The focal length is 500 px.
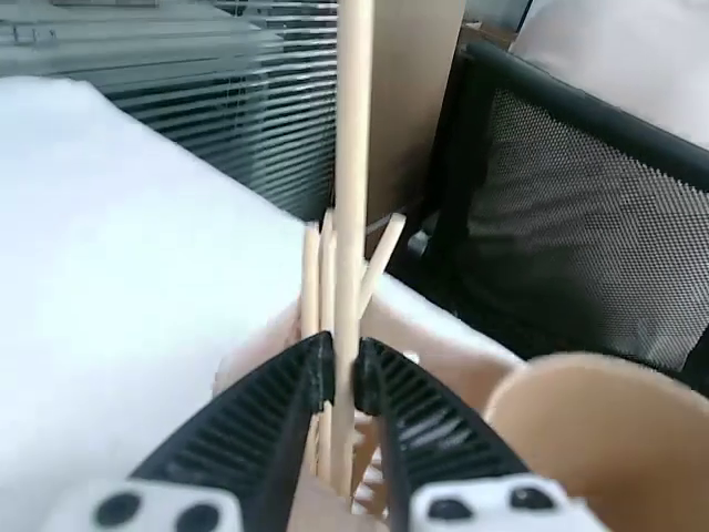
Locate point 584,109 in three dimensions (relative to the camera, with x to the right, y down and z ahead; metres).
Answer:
(0.180, -0.130, 0.414)

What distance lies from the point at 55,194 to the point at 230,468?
1.405ft

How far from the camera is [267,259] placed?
427 mm

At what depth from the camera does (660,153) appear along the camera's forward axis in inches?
15.46

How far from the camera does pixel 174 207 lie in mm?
454

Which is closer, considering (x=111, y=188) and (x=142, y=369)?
(x=142, y=369)

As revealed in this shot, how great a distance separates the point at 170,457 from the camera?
88 mm

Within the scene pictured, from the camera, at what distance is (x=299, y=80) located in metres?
1.036

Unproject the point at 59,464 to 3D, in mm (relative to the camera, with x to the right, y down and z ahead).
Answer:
(-161, 104, 262)

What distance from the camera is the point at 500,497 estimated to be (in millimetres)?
77

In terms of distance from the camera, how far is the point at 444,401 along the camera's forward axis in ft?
0.352

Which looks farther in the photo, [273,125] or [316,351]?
[273,125]

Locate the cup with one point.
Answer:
[604, 432]

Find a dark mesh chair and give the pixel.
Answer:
(576, 200)

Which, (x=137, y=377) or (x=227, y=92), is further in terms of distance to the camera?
(x=227, y=92)

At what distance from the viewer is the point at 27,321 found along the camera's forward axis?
1.060 feet

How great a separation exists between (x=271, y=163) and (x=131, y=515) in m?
1.065

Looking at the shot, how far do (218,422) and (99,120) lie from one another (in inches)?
21.52

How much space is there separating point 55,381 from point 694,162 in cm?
46.7
